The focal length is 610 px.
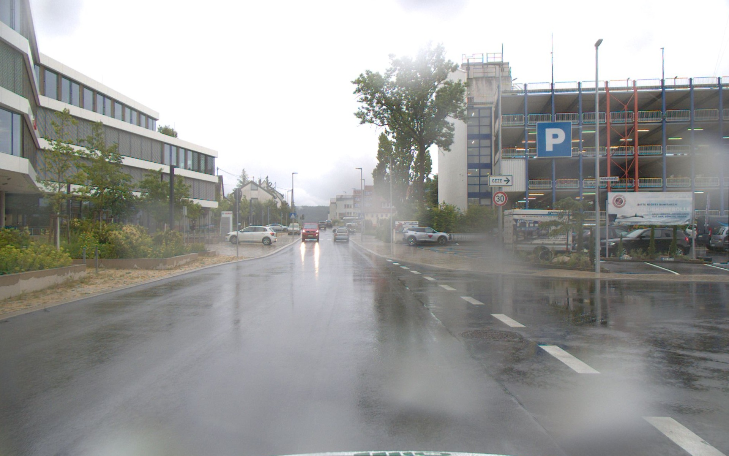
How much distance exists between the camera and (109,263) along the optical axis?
2117 centimetres

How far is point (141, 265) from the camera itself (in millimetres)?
21282

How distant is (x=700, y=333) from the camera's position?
898 centimetres

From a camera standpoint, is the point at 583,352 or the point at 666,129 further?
the point at 666,129

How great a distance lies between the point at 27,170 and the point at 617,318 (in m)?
41.0

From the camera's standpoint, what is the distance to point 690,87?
59.2m

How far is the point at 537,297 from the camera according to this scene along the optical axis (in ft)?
86.0

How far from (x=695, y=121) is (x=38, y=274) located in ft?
198

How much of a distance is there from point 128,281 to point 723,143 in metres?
70.9

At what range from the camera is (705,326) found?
375 inches

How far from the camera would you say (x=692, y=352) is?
7.79 meters

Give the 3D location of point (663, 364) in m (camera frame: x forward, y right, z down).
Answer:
(6.97, 3.33, 1.52)

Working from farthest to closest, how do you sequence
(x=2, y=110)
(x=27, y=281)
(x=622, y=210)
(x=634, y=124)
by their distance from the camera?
1. (x=634, y=124)
2. (x=2, y=110)
3. (x=622, y=210)
4. (x=27, y=281)

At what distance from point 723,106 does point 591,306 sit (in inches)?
2125

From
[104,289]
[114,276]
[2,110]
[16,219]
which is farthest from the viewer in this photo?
[16,219]

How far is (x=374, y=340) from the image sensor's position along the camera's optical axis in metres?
8.36

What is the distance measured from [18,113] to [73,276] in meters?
34.2

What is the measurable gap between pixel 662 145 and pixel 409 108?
24776 millimetres

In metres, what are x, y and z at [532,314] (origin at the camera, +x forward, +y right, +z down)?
(26.28, 6.95, 3.69)

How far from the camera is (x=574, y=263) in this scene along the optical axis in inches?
903

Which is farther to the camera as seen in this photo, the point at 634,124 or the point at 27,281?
the point at 634,124

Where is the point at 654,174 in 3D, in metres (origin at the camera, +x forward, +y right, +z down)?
(72.35, 33.57, -5.56)

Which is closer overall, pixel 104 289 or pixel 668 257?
pixel 104 289
